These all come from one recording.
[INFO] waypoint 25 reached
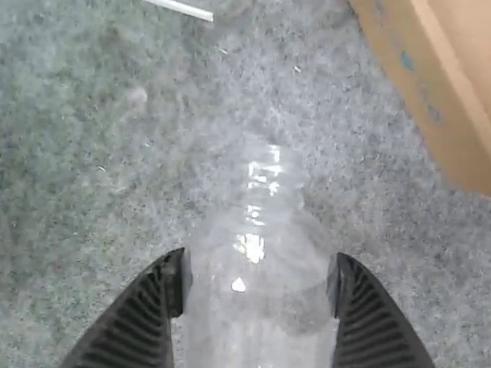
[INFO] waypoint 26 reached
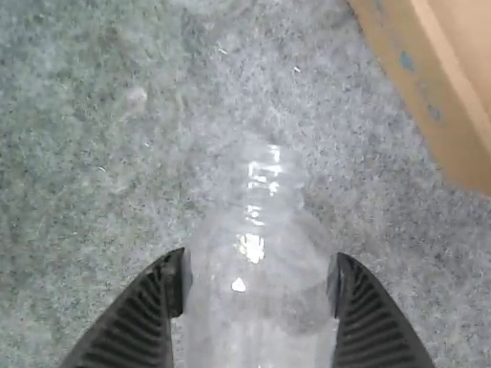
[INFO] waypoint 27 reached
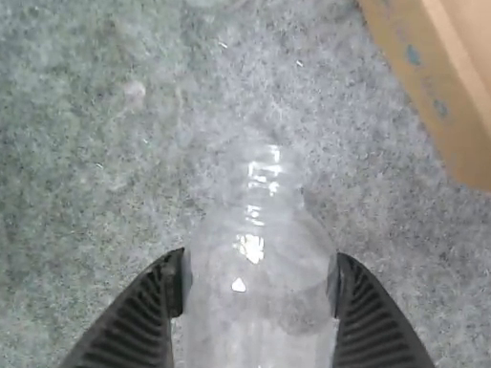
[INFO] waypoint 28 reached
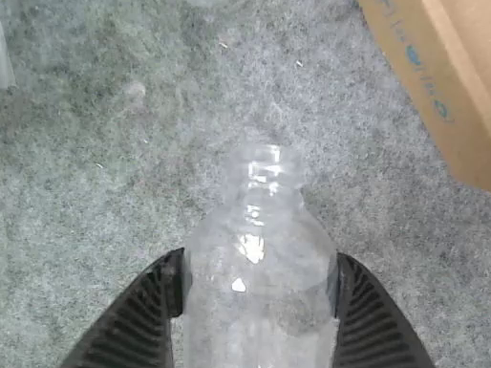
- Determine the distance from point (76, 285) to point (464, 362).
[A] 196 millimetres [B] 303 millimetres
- A
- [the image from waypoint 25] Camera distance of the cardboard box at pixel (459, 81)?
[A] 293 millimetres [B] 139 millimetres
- B
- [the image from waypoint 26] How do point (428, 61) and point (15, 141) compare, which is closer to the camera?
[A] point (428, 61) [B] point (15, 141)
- A
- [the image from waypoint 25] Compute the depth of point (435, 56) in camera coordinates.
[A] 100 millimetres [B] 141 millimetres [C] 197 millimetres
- B
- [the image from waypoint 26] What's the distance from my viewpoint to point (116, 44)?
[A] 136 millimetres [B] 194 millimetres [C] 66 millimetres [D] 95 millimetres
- B
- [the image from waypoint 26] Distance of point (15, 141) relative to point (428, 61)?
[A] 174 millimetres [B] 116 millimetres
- A
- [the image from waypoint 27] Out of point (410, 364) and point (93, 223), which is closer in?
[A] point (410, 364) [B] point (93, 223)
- A
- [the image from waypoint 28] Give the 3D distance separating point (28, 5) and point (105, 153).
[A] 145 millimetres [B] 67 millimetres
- B
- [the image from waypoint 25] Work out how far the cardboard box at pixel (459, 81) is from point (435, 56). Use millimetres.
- 11 millimetres
